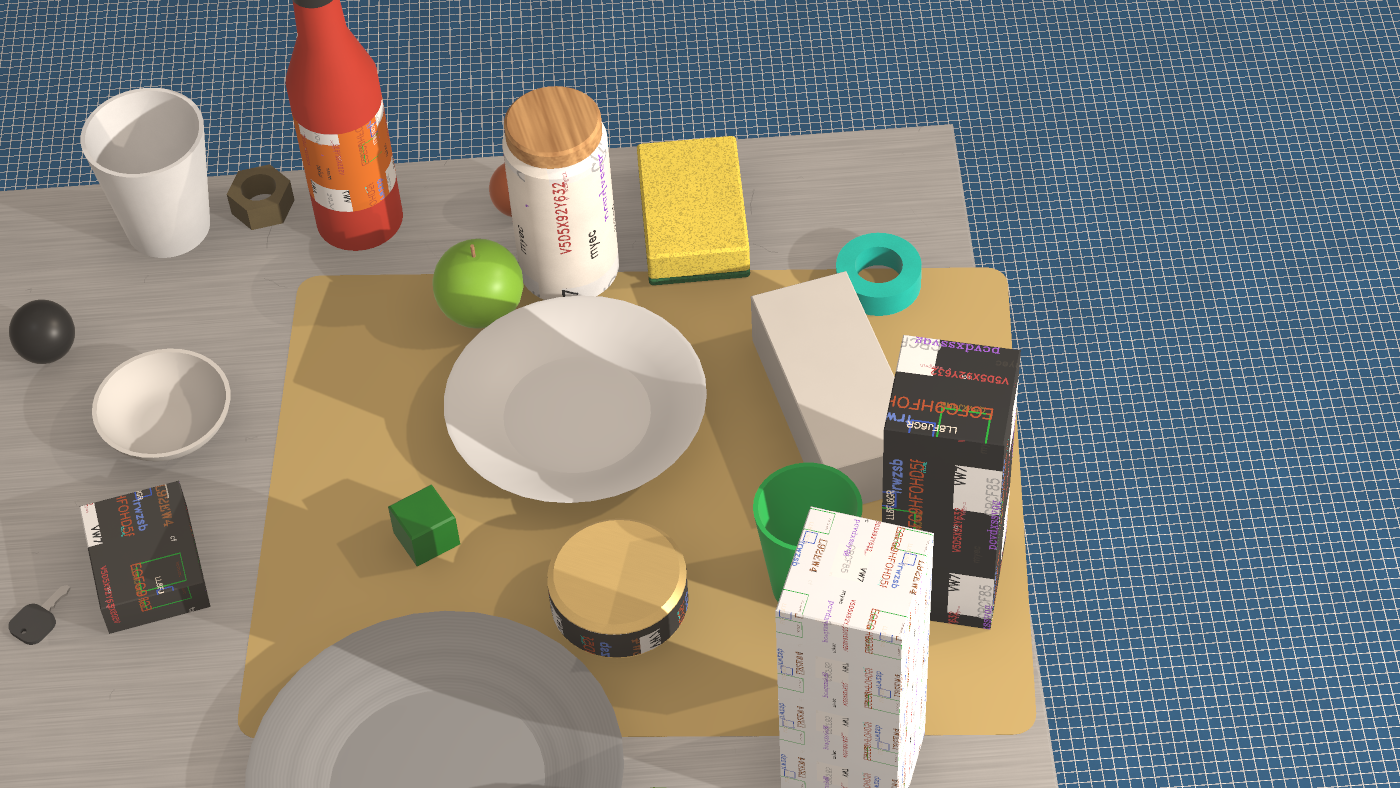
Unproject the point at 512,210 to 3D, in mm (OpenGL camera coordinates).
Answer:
(-123, 120, -1840)

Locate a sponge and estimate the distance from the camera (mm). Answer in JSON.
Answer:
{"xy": [693, 210], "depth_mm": 1895}

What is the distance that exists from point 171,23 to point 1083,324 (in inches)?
44.72

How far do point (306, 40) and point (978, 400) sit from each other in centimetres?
51.0

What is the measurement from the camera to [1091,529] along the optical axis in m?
2.80

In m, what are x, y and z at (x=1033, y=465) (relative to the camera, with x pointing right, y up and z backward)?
(0.338, -0.072, -2.852)

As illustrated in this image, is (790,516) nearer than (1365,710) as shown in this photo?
Yes

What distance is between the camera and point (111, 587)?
1.73 meters

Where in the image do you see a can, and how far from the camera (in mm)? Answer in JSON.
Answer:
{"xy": [618, 588], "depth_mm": 1701}

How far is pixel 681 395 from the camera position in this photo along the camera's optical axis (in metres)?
1.82

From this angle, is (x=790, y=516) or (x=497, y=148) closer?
(x=790, y=516)

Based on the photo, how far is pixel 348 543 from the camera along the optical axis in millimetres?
1773

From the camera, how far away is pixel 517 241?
186.1 cm

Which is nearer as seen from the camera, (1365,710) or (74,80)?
(1365,710)

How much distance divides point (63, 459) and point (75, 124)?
1.45 meters

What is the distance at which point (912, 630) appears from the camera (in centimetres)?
150.6

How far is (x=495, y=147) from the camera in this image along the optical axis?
3.15 meters

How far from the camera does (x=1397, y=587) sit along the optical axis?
2.74 metres

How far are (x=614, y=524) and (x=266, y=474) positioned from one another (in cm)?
24.1
